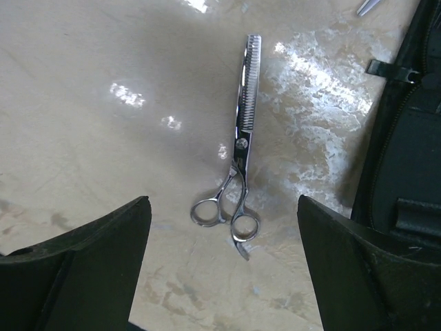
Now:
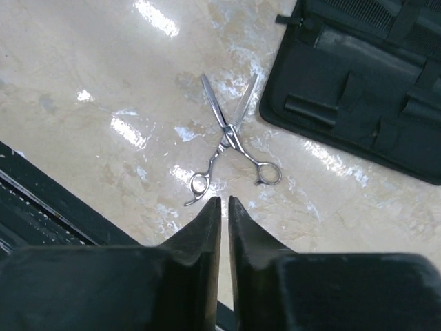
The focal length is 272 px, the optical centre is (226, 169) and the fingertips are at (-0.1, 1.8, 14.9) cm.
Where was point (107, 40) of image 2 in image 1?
[115, 140]
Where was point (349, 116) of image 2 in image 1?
out of view
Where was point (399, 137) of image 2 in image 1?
out of view
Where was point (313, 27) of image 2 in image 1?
[437, 86]
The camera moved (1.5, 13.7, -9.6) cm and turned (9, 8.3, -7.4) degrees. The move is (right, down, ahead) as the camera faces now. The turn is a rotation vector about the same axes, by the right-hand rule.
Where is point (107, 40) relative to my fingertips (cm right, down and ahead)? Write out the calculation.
Same point in image 1: (115, 140)
Lens distortion: small
Corrected for the turn = (115, 140) rotated by (-9, -8.3, 7.4) degrees = (69, 165)
Disparity in y = 165 − 40 = 125 px
Pixels from centre = 165 − 169 = -4 px
Depth = (focal length × move down − pixels from centre × move ahead) / disparity = (272 × 13.7 − (-4) × (-9.6)) / 125 = (3726.4 − 38.4) / 125 = 3688 / 125 = 29.5 cm
Right of the camera ≈ -13.0 cm
Down from the camera ≈ -14.2 cm
Offset = (right, down, depth) − fingertips = (-13.0, -14.2, 29.5) − (-0.1, 1.8, 14.9) = (-12.9, -16.0, 14.6) cm
Would the fingertips close on that exact spot? no
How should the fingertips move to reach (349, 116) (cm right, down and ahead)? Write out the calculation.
Same point in image 1: out of view, so can't triangulate
Estimated depth ≈ 27.8 cm
Right of the camera = (x − centre x) × depth / focal length = (349 − 226) × 27.8 / 272 = 12.6 cm
Down from the camera = (y − centre y) × depth / focal length = (116 − 169) × 27.8 / 272 = -5.4 cm
Offset = (right, down, depth) − fingertips = (12.6, -5.4, 27.8) − (-0.1, 1.8, 14.9) = (12.7, -7.2, 12.9) cm
Would the fingertips close on that exact spot? no
